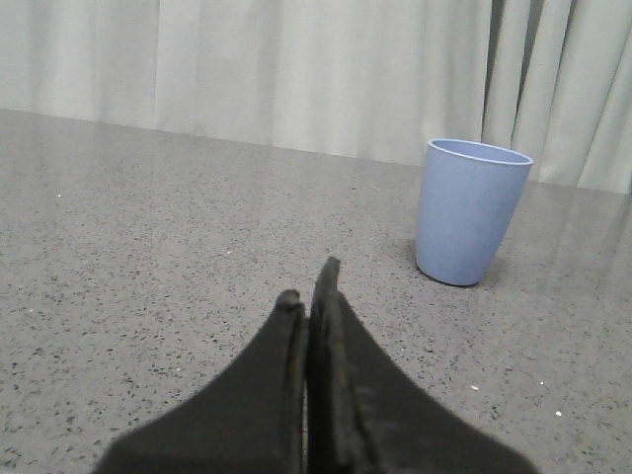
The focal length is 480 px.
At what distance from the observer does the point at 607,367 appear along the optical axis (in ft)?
1.012

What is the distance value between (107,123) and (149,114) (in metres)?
0.071

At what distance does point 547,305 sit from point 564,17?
54.2cm

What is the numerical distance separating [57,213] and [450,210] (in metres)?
0.326

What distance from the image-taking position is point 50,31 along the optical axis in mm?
703

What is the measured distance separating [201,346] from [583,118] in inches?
29.33

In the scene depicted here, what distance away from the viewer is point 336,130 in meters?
0.775

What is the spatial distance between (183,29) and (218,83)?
0.289ft

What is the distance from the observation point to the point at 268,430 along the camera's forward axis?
0.062m

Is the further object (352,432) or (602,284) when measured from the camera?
(602,284)

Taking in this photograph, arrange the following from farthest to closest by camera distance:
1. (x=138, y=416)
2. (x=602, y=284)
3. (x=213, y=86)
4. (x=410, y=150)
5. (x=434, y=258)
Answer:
(x=410, y=150) > (x=213, y=86) > (x=602, y=284) > (x=434, y=258) > (x=138, y=416)

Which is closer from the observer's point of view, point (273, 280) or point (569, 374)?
point (569, 374)

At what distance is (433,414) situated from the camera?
0.231 feet

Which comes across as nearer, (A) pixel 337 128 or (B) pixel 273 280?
(B) pixel 273 280

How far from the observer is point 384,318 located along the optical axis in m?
0.327

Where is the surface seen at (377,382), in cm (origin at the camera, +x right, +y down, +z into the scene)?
(1.0, 2.7, 7.8)

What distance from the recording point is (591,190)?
2.701 feet

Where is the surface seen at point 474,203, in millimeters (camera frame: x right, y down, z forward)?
(115, -8, 355)

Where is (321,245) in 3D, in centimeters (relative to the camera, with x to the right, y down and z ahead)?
(0.4, 2.7, 43.0)

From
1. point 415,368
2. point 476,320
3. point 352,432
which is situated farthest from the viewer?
point 476,320

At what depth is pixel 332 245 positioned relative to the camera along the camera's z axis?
43.4 centimetres

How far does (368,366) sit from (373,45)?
70.9cm

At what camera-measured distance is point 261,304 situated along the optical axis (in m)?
0.322
